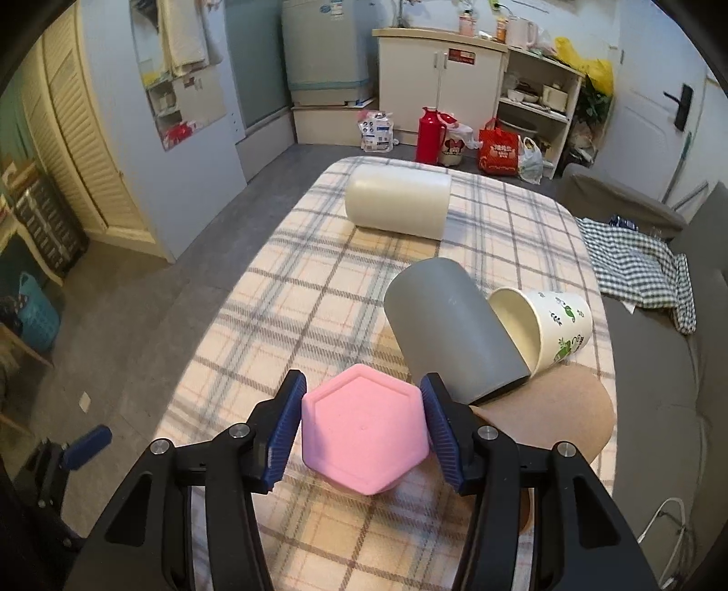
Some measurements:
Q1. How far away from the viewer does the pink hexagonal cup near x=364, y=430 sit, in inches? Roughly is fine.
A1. Estimated at 4 in.

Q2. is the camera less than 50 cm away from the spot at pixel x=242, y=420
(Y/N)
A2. Y

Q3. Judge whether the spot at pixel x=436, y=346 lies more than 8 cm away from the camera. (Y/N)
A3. Y

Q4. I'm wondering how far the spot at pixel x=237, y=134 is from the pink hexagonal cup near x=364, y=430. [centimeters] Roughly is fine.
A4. Around 158 cm.

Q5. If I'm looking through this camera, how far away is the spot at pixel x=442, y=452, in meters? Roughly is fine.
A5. Around 0.08 m.

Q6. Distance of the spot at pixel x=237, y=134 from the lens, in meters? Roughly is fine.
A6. Close to 1.17 m.

